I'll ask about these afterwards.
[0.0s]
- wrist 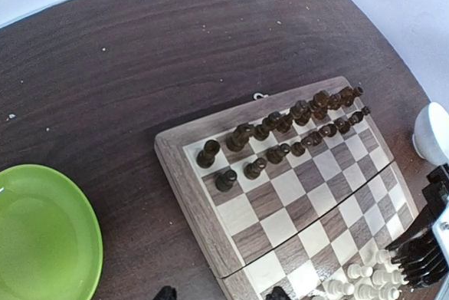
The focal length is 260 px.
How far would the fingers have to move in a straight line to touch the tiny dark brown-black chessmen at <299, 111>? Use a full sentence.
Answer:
The distance from the fingertips to the tiny dark brown-black chessmen at <299, 111> is 19.3 centimetres.
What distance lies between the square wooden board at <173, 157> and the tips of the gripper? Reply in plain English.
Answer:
Distance from the fingertips to the square wooden board at <173, 157>: 15.6 centimetres.
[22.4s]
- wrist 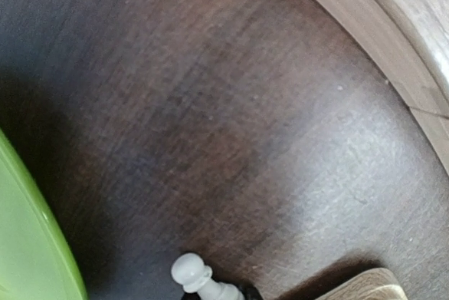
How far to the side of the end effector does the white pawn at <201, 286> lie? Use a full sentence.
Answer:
Measured left/right from the fingertips, the white pawn at <201, 286> sits 0.7 centimetres left.
